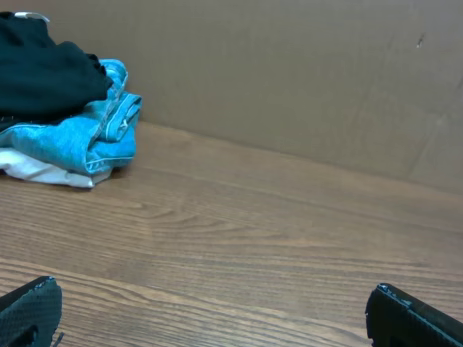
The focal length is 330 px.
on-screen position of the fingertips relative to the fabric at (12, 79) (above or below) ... below
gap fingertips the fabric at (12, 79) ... 36.6 centimetres
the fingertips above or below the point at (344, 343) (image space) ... above
